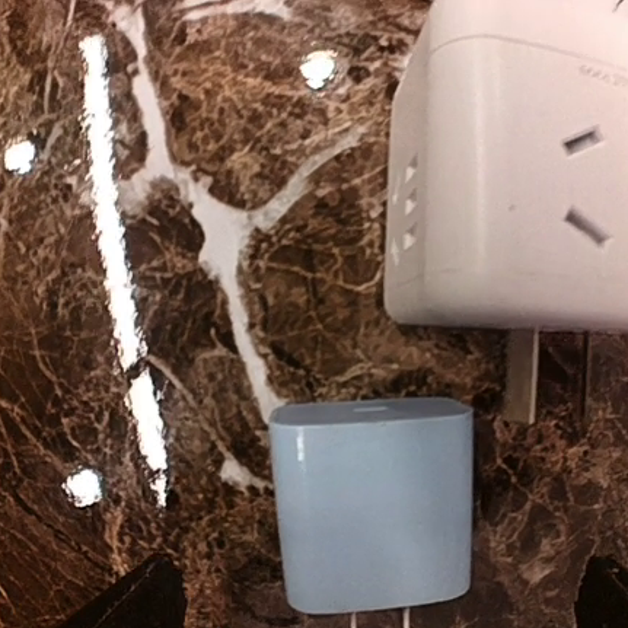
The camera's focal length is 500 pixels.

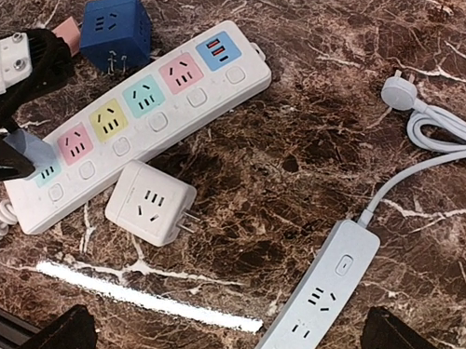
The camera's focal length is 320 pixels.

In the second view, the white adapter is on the left.
